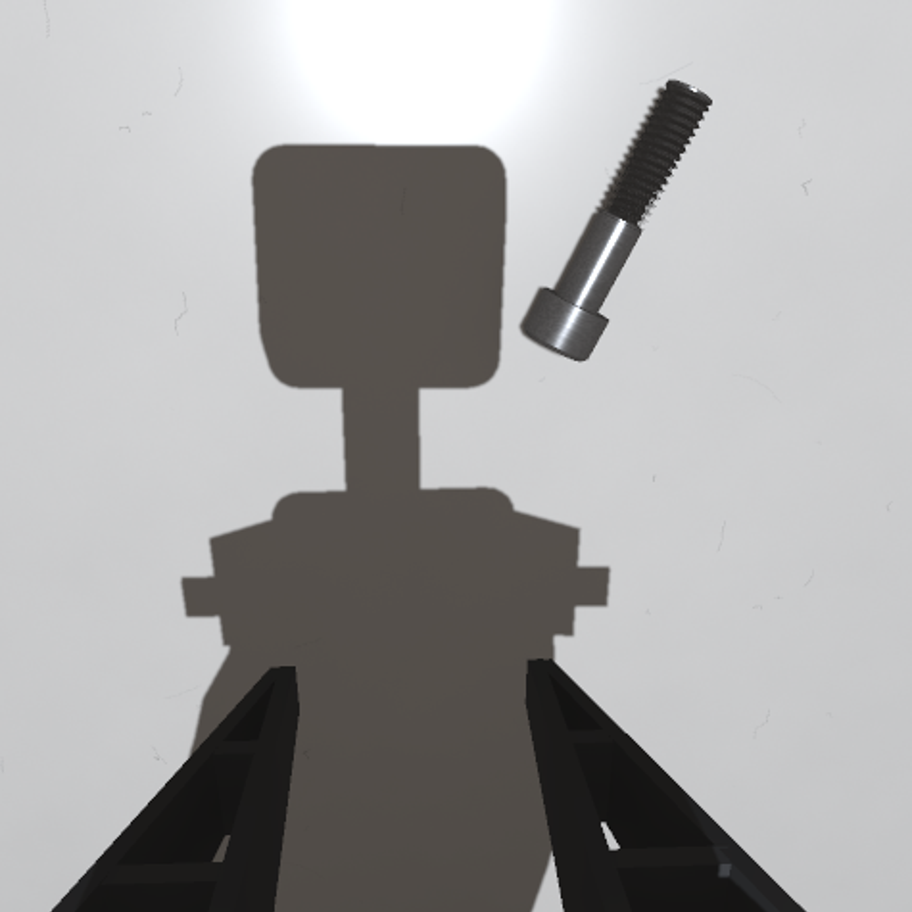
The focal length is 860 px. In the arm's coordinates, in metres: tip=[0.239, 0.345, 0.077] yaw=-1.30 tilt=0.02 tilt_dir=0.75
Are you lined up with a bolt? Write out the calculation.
Bolt: pixel (617, 229)
Going straight down, the gripper lands at: (408, 430)
Gap right in the image ≈ 0.042 m
Gap up in the image ≈ 0.044 m
Image right, in the arm's axes = (cos(yaw), sin(yaw)) = (cos(-1.30), sin(-1.30)) = (0.267, -0.964)
Image up, in the arm's axes = (-sin(yaw), cos(yaw)) = (0.964, 0.267)
Move = gap right · image right + gap up · image up = 0.042 · (0.267, -0.964) + 0.044 · (0.964, 0.267) = (0.054, -0.029) m
Target = tip + move = (0.239, 0.345) + (0.054, -0.029) = (0.293, 0.316) m
Length of the move = √(0.054² + (-0.029)²) = 0.061 m
Lined up (within 0.02 m)? 0.061 ≥ 0.02, so no
